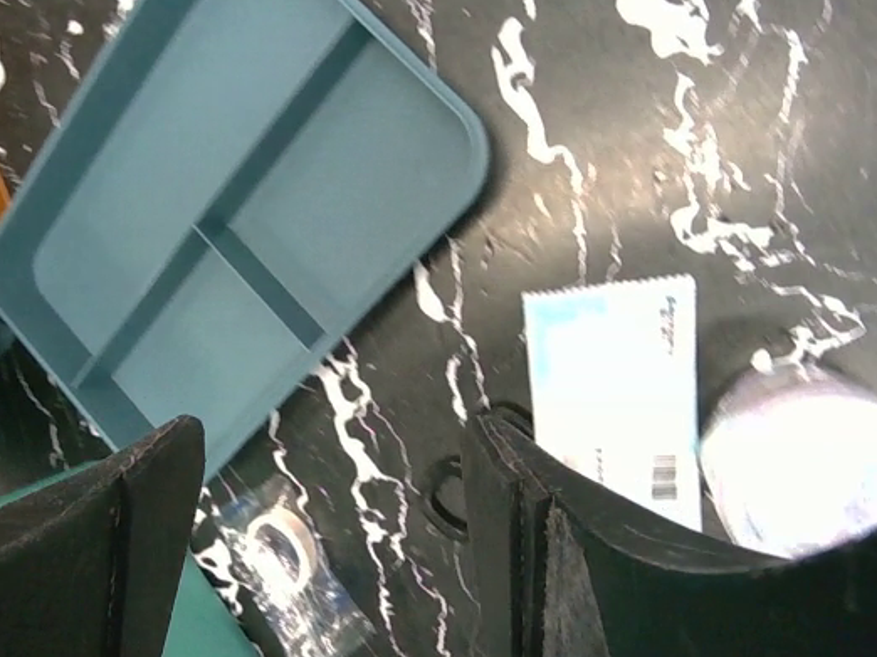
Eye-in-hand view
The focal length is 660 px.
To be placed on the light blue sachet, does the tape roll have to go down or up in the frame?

up

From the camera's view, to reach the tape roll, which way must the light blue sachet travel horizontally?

left

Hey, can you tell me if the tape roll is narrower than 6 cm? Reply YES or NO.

YES

